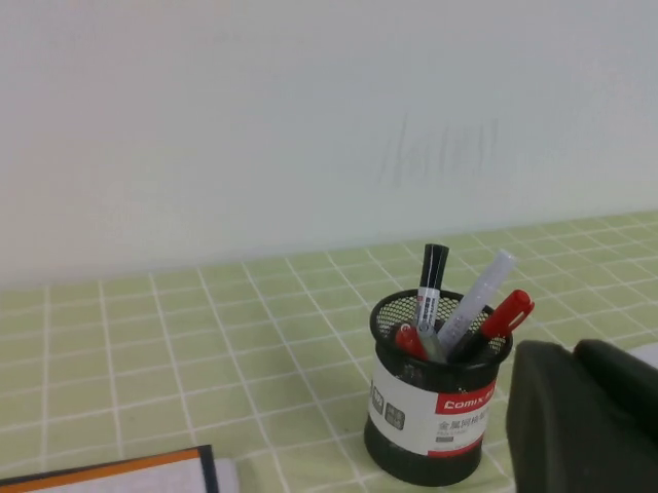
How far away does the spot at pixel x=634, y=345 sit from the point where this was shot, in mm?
~566 mm
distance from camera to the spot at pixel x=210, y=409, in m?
~0.47 m
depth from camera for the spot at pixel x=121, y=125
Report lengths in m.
~0.59 m
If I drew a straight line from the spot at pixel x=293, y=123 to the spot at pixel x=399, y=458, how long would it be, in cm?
~36 cm
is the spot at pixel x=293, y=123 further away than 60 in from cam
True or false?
false
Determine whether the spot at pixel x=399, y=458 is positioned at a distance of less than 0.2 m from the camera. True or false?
false
